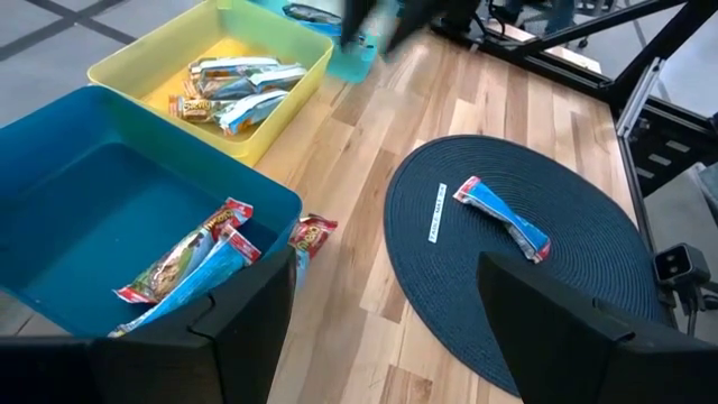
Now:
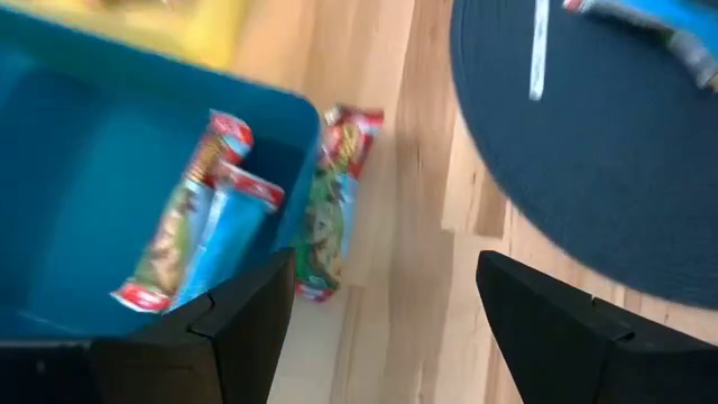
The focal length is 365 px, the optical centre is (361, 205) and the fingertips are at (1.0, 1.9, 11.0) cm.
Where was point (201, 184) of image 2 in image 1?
[209, 233]
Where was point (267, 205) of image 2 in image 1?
[246, 260]
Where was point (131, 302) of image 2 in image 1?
[126, 298]
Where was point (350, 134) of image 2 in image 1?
[313, 229]
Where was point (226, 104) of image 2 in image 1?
[244, 191]
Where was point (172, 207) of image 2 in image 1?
[184, 241]
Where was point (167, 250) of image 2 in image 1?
[170, 267]
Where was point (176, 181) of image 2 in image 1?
[193, 228]
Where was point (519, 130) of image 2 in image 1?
[420, 258]
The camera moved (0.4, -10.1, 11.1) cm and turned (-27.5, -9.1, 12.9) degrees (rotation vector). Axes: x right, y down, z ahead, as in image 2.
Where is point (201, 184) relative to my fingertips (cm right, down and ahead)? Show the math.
Same point in image 1: (209, 233)
Lens distortion: small
Without the rotation = (209, 233) rotated by (27.5, 9.1, -12.9) degrees = (257, 83)
Parallax in y = 83 − 184 = -101 px
Pixels from centre = 83 − 205 = -122 px
Depth = (focal length × move down − pixels from centre × move ahead) / parallax = (365 × (-10.1) − (-122) × 11.1) / (-101) = (-3686.5 − (-1354.2)) / (-101) = -2332.3 / (-101) = 23.1 cm
Right of the camera = (x − centre x) × depth / focal length = (201 − 361) × 23.1 / 365 = -10.1 cm
Down from the camera = (y − centre y) × depth / focal length = (184 − 205) × 23.1 / 365 = -1.3 cm
From the fingertips = (right, down, depth) − fingertips = (-10.1, -1.3, 23.1) − (1.0, 1.9, 11.0) = (-11.1, -3.2, 12.1) cm
If I closed now, would that point be between the fingertips? no
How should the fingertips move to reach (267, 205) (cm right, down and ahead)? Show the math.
Same point in image 1: (246, 260)
Lens distortion: small
Without the rotation = (246, 260) rotated by (27.5, 9.1, -12.9) degrees = (300, 101)
Parallax in y = 101 − 205 = -104 px
Pixels from centre = 101 − 205 = -104 px
Depth = (focal length × move down − pixels from centre × move ahead) / parallax = (365 × (-10.1) − (-104) × 11.1) / (-104) = (-3686.5 − (-1154.4)) / (-104) = -2532.1 / (-104) = 24.3 cm
Right of the camera = (x − centre x) × depth / focal length = (267 − 361) × 24.3 / 365 = -6.3 cm
Down from the camera = (y − centre y) × depth / focal length = (205 − 205) × 24.3 / 365 = 0.0 cm
From the fingertips = (right, down, depth) − fingertips = (-6.3, 0.0, 24.3) − (1.0, 1.9, 11.0) = (-7.3, -1.9, 13.3) cm
If I closed now, would that point be between the fingertips? no
